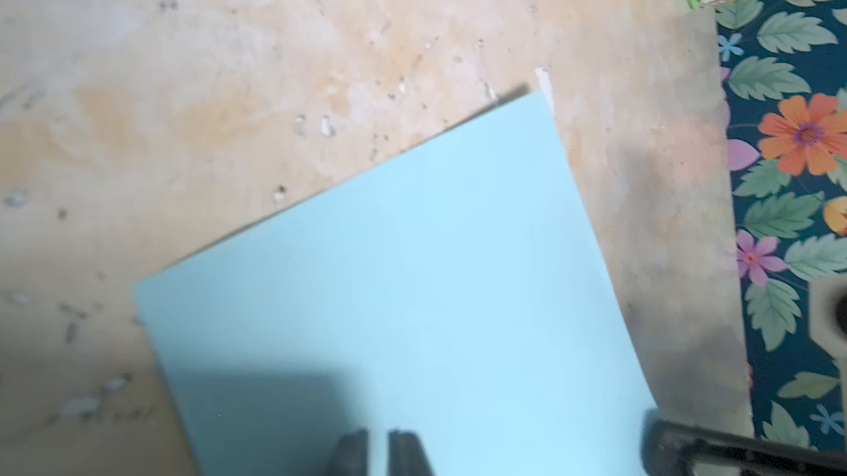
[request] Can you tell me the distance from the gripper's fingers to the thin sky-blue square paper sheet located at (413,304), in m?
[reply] 0.030 meters.
